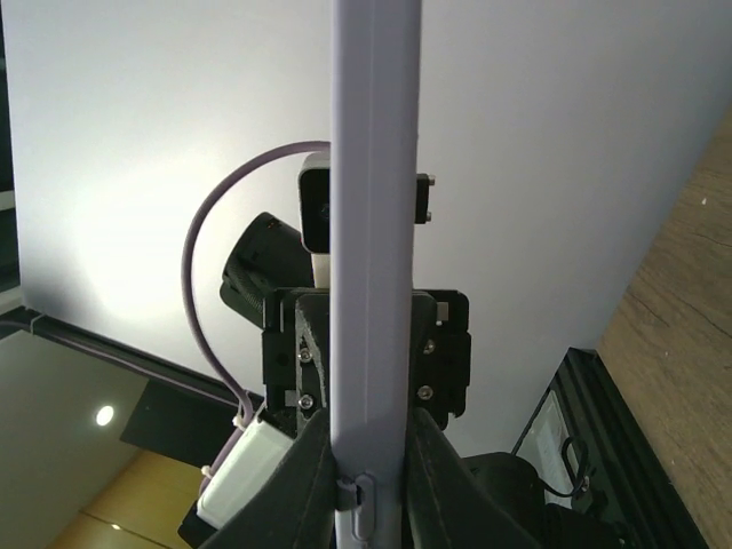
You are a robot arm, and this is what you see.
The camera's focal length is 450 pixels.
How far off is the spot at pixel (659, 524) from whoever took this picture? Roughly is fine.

14 inches.

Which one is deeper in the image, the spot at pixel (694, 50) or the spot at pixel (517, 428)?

The spot at pixel (517, 428).

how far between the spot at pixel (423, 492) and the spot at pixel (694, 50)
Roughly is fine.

25 inches.

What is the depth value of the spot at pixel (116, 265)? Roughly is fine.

30 inches.

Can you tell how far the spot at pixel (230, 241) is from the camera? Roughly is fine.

27 inches.

